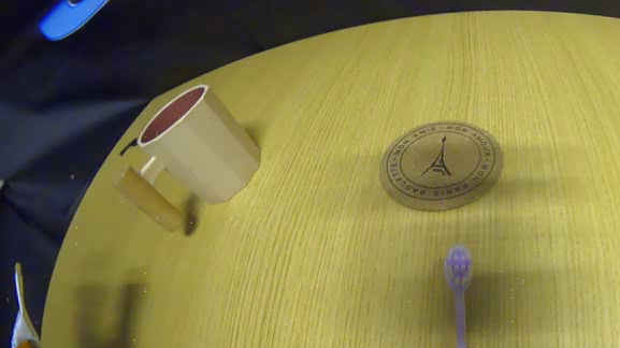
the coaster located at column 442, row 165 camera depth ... 24.0cm
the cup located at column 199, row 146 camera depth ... 28.1cm
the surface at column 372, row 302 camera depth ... 19.3cm
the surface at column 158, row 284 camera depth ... 30.8cm
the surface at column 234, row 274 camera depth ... 26.3cm
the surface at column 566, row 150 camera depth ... 20.3cm
